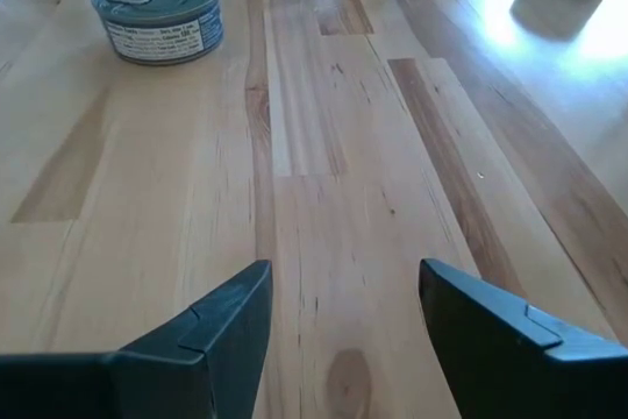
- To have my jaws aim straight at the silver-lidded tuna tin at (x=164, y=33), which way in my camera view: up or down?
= up
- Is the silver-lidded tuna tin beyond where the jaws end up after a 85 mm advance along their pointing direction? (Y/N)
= Y
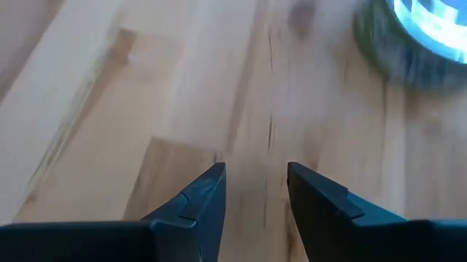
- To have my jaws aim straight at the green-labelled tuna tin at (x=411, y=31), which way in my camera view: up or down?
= up
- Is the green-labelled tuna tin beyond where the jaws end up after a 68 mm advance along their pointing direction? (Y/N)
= N
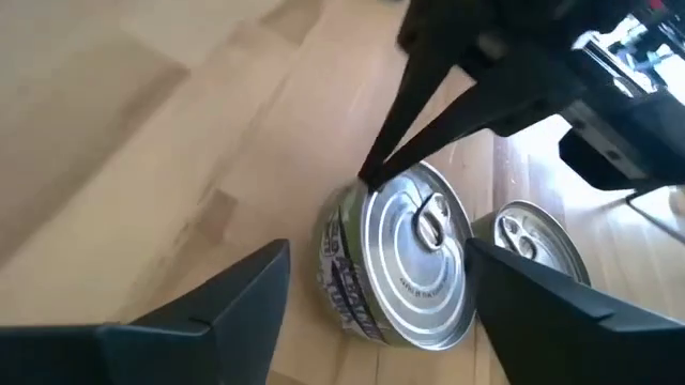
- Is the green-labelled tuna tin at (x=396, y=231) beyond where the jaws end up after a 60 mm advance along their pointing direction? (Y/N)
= N
